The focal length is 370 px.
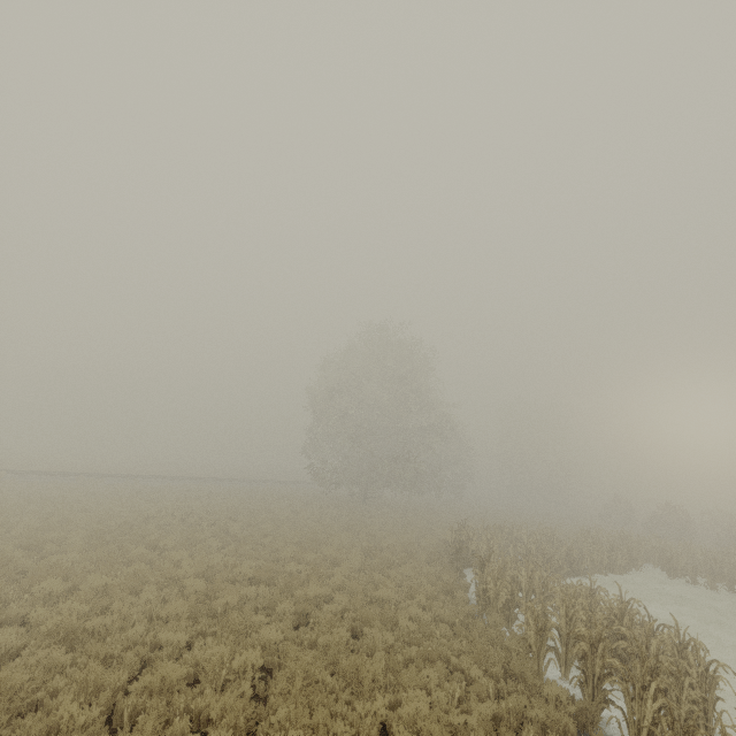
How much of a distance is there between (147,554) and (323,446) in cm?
2501

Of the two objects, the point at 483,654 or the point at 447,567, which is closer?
the point at 483,654

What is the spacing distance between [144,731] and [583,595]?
12086mm

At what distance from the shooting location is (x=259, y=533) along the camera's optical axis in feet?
61.7

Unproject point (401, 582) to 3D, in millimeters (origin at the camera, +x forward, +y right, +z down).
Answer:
(14172, 1306, 8260)

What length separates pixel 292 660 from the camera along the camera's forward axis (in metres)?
7.32

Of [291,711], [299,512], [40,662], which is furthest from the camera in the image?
[299,512]

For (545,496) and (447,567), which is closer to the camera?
(447,567)

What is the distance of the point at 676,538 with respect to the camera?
1320 inches

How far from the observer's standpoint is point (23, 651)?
283 inches

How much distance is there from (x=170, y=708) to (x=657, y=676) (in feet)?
27.4

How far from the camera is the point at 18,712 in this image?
19.8 feet

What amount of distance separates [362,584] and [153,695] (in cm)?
799

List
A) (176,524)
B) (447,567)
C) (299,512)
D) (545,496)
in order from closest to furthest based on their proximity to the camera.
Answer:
1. (447,567)
2. (176,524)
3. (299,512)
4. (545,496)

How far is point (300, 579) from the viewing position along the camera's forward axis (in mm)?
13133

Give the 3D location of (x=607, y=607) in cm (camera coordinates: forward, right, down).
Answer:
(1016, 662, 662)

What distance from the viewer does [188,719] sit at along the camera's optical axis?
5930mm

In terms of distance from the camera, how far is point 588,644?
25.3 feet

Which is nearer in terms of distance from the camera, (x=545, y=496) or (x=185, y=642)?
(x=185, y=642)

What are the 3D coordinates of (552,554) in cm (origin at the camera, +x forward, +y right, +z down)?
(1898, 952, 964)
